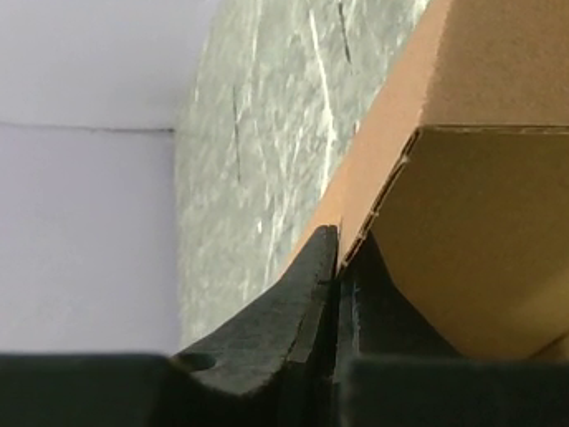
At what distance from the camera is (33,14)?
2.268 feet

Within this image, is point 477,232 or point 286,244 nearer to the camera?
point 477,232

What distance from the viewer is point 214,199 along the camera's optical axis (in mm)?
653

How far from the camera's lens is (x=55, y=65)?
0.777 meters

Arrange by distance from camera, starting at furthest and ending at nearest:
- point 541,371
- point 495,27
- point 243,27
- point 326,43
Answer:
1. point 243,27
2. point 326,43
3. point 495,27
4. point 541,371

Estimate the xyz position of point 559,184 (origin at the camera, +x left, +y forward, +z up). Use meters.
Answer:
(-0.062, 0.141, 0.006)

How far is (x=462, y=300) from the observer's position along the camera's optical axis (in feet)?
0.589

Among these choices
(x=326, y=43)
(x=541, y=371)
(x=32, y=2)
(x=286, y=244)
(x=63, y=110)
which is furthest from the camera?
(x=63, y=110)

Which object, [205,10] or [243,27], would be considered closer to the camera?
[243,27]

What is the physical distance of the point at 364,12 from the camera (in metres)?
0.351

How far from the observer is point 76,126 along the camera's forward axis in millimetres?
895

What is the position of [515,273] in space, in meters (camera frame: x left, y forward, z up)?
(-0.062, 0.172, -0.016)

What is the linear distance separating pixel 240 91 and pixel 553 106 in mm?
521

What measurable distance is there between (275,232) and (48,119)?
0.523 metres

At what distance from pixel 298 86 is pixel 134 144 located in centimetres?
50.6

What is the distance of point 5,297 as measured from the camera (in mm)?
789

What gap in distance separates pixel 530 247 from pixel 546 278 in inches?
0.72

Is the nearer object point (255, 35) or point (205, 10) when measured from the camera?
point (255, 35)

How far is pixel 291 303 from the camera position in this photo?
98 millimetres

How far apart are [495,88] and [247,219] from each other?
46.9 centimetres

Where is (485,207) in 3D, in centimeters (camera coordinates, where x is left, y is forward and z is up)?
(-4.6, 14.6, 0.1)

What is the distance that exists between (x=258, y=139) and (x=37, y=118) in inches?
18.47

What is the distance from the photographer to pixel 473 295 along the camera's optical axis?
0.584 ft
